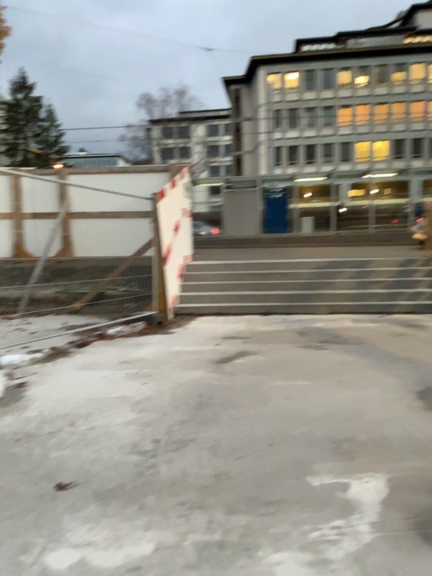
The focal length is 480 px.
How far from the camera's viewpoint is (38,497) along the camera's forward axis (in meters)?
2.63

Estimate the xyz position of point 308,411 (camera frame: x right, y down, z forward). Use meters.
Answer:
(0.71, 0.99, 3.64)

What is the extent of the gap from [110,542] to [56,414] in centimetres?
170

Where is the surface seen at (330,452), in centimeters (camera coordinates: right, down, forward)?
(73, 108, 302)

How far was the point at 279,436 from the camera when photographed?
128 inches

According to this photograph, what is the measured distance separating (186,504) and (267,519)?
437mm

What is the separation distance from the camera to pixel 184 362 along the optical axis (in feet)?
16.3

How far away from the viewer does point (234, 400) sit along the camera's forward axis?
3908 millimetres

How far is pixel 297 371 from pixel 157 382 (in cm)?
132

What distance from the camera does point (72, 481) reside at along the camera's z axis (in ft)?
9.10

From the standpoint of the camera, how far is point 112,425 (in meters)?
3.51

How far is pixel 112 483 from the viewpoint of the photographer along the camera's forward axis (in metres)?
2.74

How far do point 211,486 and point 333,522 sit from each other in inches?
27.3

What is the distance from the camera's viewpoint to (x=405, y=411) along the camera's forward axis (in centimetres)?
358

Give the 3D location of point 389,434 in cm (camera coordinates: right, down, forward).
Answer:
(118, 103, 323)

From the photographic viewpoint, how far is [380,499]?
2.50 meters
